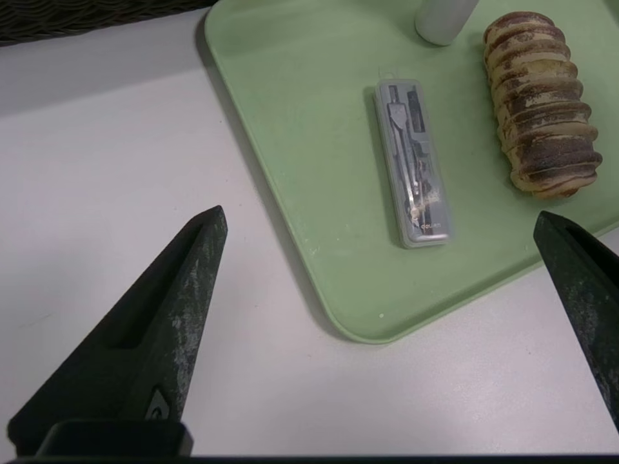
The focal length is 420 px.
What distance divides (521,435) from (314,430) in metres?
0.136

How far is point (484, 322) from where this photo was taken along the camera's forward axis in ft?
0.896

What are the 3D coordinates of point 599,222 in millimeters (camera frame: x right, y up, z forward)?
(228, 7, 305)

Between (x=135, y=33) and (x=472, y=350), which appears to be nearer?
(x=472, y=350)

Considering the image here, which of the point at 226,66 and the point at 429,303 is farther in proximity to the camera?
the point at 226,66

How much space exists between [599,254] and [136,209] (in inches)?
9.69

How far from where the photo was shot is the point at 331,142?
0.293 m

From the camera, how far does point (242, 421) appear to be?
9.42 inches

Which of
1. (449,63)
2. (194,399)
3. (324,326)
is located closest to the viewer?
(194,399)

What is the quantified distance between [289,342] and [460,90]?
232 mm

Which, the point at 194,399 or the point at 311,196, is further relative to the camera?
the point at 311,196

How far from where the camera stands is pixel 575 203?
1.005ft

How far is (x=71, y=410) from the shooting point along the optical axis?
0.218ft

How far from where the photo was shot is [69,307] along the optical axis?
24.5 cm

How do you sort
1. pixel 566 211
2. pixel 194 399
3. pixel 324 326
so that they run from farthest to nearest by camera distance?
pixel 566 211, pixel 324 326, pixel 194 399

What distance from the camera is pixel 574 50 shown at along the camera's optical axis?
1.151 feet

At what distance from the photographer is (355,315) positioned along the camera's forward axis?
0.858 feet

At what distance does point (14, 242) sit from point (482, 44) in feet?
1.195

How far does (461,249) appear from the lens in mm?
283

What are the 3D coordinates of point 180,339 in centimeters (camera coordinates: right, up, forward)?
(-2.7, -2.3, 9.1)

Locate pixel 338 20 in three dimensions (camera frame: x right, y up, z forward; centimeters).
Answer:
(2.3, 16.4, 32.2)

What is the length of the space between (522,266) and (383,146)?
13.2 cm

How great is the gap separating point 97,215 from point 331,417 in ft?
0.609
